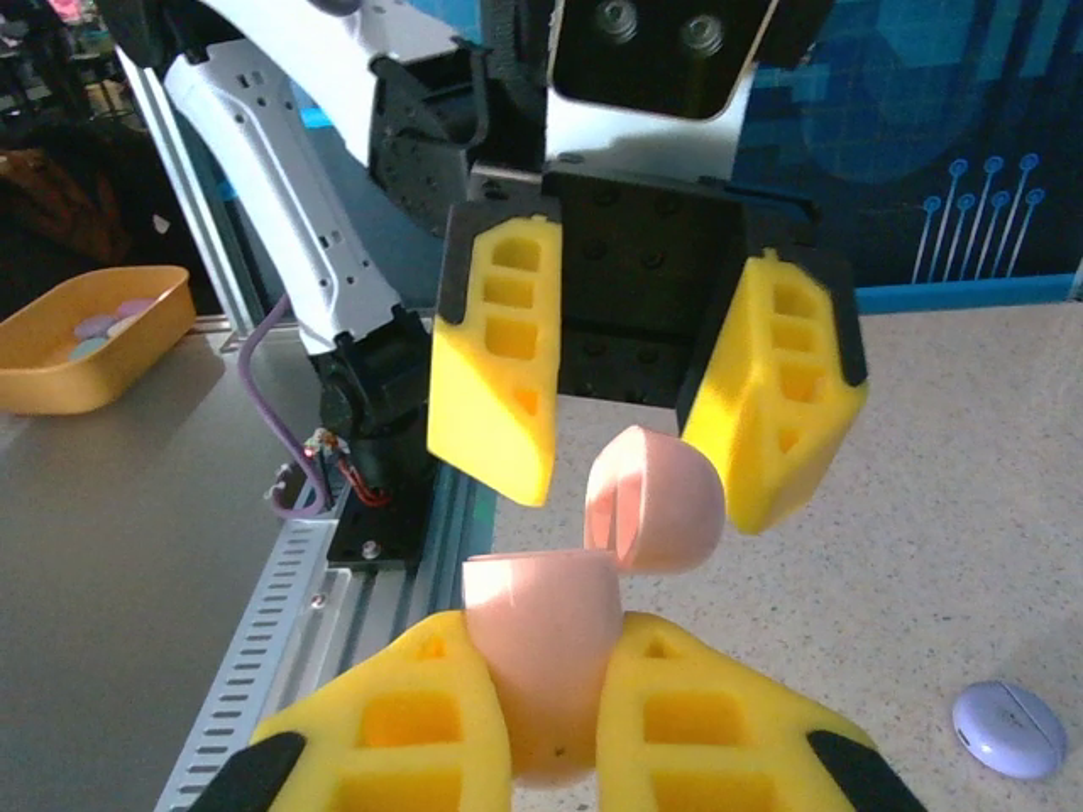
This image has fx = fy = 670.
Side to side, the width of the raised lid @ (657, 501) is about 2.2 cm.
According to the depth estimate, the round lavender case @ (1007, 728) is 33.7 cm from the camera.
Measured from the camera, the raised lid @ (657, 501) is 9.7 cm away.
